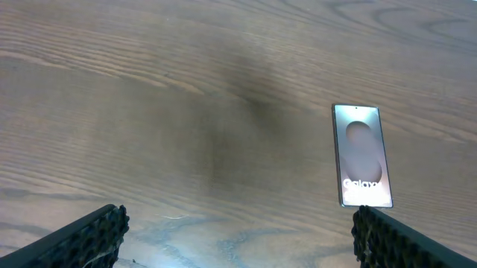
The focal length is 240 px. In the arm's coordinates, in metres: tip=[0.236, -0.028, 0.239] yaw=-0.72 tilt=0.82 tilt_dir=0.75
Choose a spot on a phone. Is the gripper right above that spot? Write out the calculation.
Phone: at (360, 152)
Spot straight below the gripper: (219, 224)
Offset right in the picture ≈ 0.217 m
Offset up in the picture ≈ 0.106 m
Picture right, in the arm's axes = (cos(yaw), sin(yaw)) = (cos(-0.72), sin(-0.72)) = (0.752, -0.659)
Picture up, in the arm's axes = (-sin(yaw), cos(yaw)) = (0.659, 0.752)
Move = offset right * picture right + offset up * picture up = 0.217 * (0.752, -0.659) + 0.106 * (0.659, 0.752) = (0.233, -0.063) m
New position = tip + move = (0.236, -0.028) + (0.233, -0.063) = (0.469, -0.091) m
Distance to move = sqrt(0.233^2 + (-0.063)^2) = 0.241 m
Lined up (within 0.02 m)? 0.241 >= 0.02, so no
